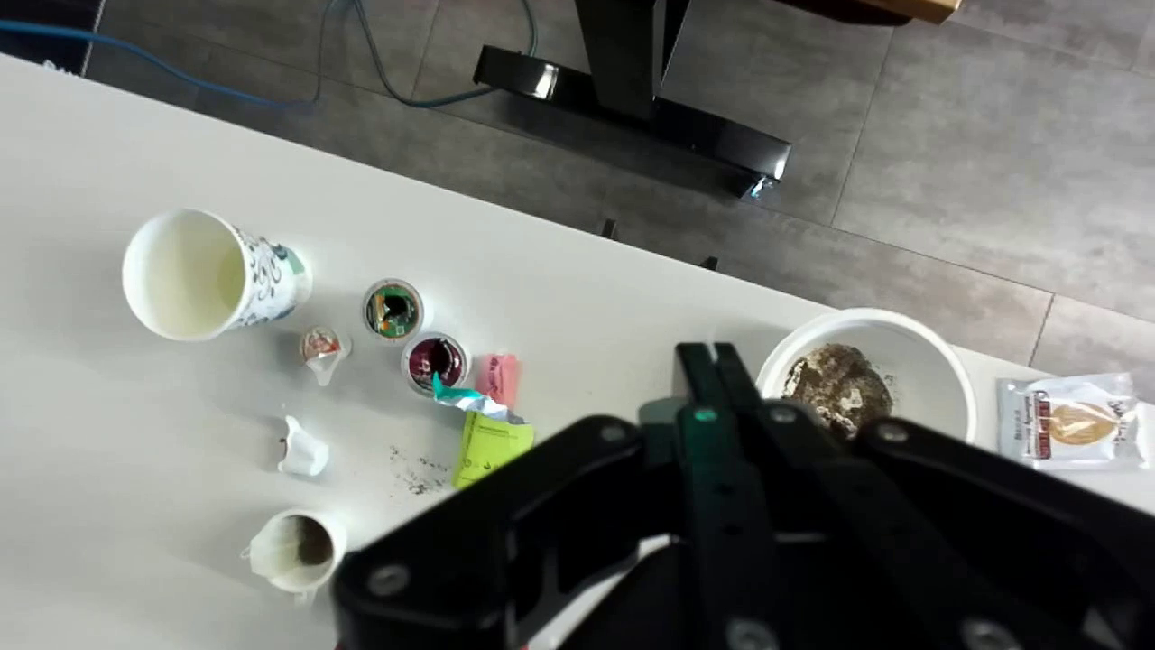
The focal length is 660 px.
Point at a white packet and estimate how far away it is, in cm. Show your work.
Position in the image: (1068, 416)
Edges: (1068, 377), (1073, 468)
Span in pixels = sqrt((1073 - 1068)**2 + (468 - 377)**2) = 91 px
Real span ~ 6.8 cm
Depth = focal length * real span / span in pixels = 660 * 6.8 / 91 = 49.3 cm
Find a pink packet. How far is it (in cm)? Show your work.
Position in the image: (499, 376)
Edges: (494, 400), (502, 355)
Span in pixels = sqrt((502 - 494)**2 + (400 - 355)**2) = 46 px
Real span ~ 3.6 cm
Depth = focal length * real span / span in pixels = 660 * 3.6 / 46 = 51.7 cm
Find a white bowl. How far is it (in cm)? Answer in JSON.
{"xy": [908, 353], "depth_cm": 48.2}
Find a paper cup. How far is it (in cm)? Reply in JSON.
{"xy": [214, 281], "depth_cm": 51.3}
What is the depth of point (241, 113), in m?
1.44
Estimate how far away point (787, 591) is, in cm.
7.5
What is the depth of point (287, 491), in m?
0.56
